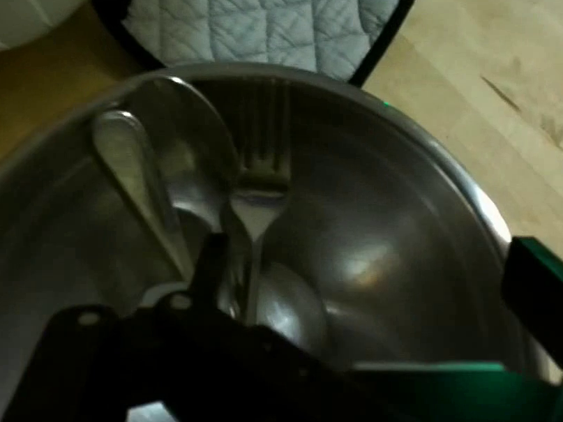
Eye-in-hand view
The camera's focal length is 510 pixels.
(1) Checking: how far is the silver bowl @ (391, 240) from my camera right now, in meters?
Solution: around 0.228 meters
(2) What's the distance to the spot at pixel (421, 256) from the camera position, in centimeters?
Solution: around 22.3 centimeters
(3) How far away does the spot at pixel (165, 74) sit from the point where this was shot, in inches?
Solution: around 7.7 inches
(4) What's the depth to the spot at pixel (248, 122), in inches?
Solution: around 8.4 inches
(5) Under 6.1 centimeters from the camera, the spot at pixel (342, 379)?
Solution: no
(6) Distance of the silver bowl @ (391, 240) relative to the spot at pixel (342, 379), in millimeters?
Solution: around 149 millimeters
